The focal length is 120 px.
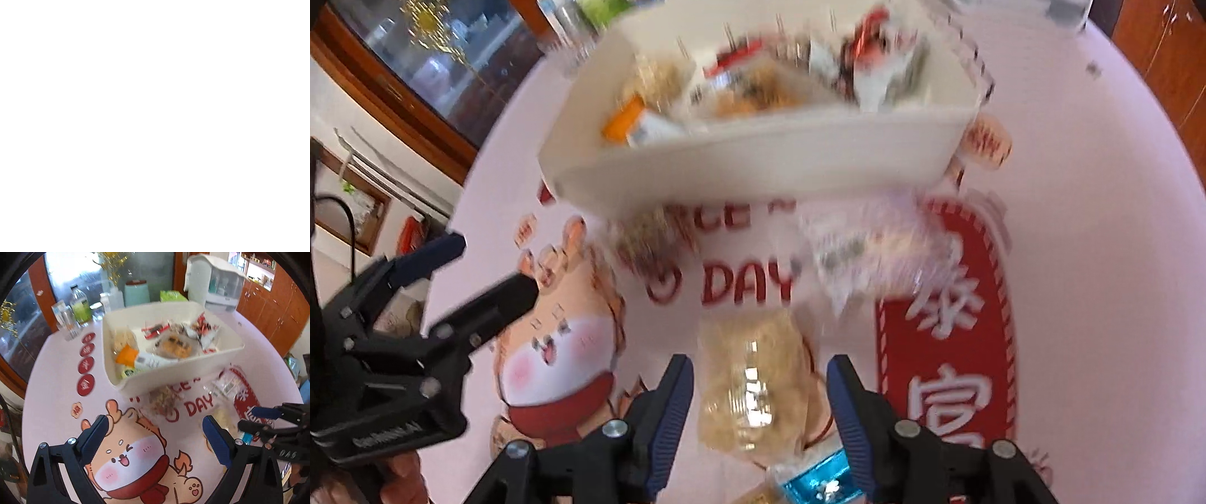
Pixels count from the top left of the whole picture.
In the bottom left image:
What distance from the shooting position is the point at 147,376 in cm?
18.7

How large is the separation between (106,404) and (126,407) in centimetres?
4.5

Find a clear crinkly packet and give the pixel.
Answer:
(228, 382)

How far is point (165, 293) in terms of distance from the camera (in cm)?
43.1

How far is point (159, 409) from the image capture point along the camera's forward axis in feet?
0.69

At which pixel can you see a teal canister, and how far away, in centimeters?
[135, 294], 37.5 centimeters

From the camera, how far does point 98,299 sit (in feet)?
1.37

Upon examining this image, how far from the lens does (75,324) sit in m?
0.38

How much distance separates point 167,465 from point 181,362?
184 mm

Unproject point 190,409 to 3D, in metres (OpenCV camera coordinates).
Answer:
(0.075, 0.054, 0.235)

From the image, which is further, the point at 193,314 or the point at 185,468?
the point at 193,314

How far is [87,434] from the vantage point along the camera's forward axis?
7.4 centimetres

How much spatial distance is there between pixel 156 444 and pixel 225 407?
0.17 metres

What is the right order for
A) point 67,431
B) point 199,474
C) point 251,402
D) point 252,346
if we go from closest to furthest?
1. point 199,474
2. point 67,431
3. point 251,402
4. point 252,346

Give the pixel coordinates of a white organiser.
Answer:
(217, 283)

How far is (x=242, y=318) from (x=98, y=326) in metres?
0.78

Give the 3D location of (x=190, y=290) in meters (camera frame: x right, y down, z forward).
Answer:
(0.177, -0.458, 0.438)

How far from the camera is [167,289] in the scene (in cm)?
49.6

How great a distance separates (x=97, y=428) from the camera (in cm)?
8.4

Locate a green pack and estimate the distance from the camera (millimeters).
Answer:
[171,296], 396 millimeters

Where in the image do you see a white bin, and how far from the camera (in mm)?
[222,353], 206 mm

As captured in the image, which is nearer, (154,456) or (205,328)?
(154,456)

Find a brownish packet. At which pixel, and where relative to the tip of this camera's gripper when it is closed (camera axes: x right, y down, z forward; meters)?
(165, 399), offset (0.019, -0.006, 0.081)
